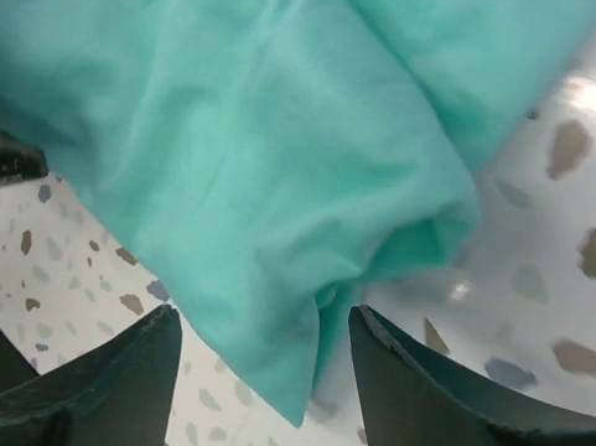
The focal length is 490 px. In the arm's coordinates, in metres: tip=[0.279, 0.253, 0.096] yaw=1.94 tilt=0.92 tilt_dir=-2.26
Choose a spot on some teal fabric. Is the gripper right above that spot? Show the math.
Teal fabric: at (273, 120)
Going straight down, the gripper lands at: (331, 292)
Offset right in the picture ~ -0.023 m
Offset up in the picture ~ 0.066 m
Picture right, in the arm's axes = (cos(yaw), sin(yaw)) = (cos(1.94), sin(1.94)) = (-0.361, 0.933)
Picture up, in the arm's axes = (-sin(yaw), cos(yaw)) = (-0.933, -0.361)
Move = offset right * picture right + offset up * picture up = -0.023 * (-0.361, 0.933) + 0.066 * (-0.933, -0.361) = (-0.053, -0.045) m
Goal = tip + move = (0.279, 0.253) + (-0.053, -0.045) = (0.226, 0.208) m
Length of the move = sqrt((-0.053)**2 + (-0.045)**2) = 0.070 m
Lined up (within 0.02 m)? 0.070 >= 0.02, so no
